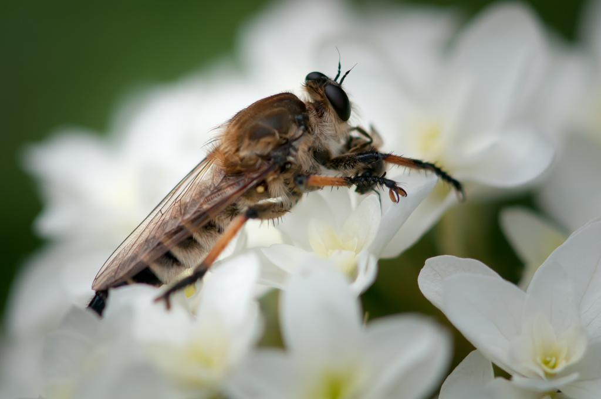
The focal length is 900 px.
Distance of the robber fly at (253, 185) relative to the white flower at (345, 232)?
around 0.4in
What's the 3D distance the spot at pixel (333, 126) to the spot at pixel (180, 324)?
around 0.9in
Find the distance between the robber fly at (253, 185) and the camera.
around 2.4in
What's the straight distance from the spot at pixel (247, 321) over to the spot at pixel (532, 228)?
around 0.9in
From this vantage point, how far off is the white flower at (345, 232)?
around 2.1in
At what distance from the camera does the spot at pixel (247, 321) appear?
around 1.8in
Depth reading at the spot at pixel (532, 228)?
around 2.3in
